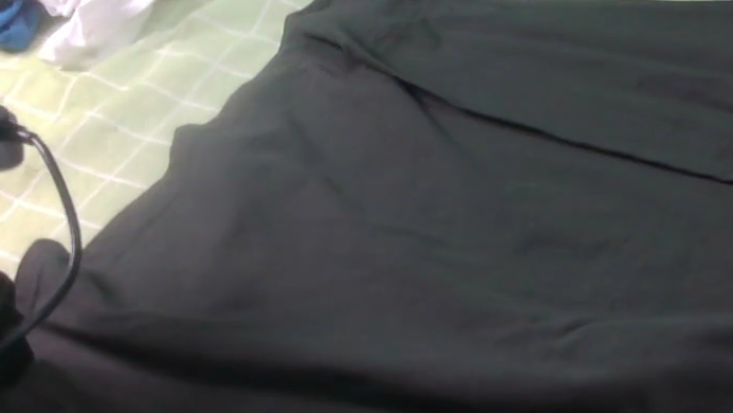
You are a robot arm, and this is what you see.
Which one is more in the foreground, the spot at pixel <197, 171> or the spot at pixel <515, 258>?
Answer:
The spot at pixel <515, 258>
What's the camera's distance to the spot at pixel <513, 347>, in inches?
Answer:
18.6 inches
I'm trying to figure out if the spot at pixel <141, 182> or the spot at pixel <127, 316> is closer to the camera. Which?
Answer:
The spot at pixel <127, 316>
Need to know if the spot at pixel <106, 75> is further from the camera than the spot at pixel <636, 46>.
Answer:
Yes
